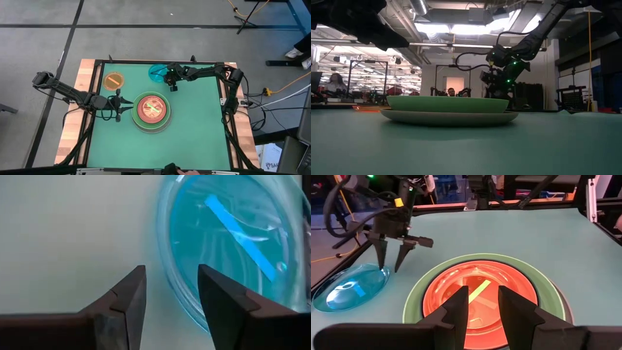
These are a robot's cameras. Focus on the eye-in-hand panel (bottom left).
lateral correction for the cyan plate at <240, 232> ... right
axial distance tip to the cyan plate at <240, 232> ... 48 millimetres
